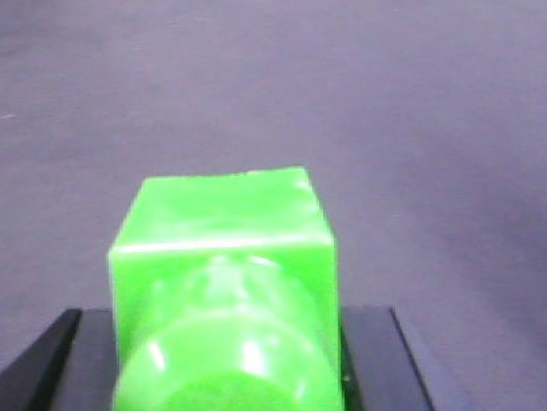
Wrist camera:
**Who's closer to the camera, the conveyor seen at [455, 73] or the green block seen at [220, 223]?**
The green block

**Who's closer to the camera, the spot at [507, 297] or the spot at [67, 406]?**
The spot at [67, 406]

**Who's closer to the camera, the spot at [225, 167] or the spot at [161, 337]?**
The spot at [161, 337]

